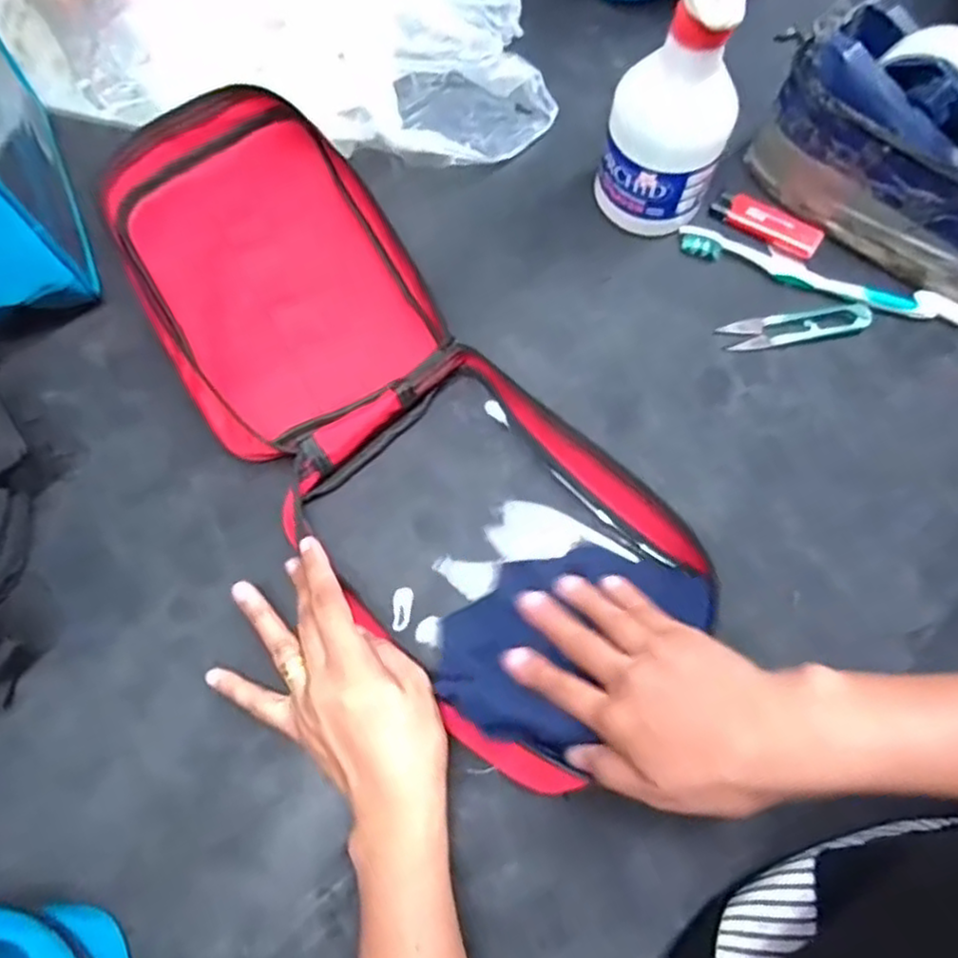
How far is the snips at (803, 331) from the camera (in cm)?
48.1
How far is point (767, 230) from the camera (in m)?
0.498
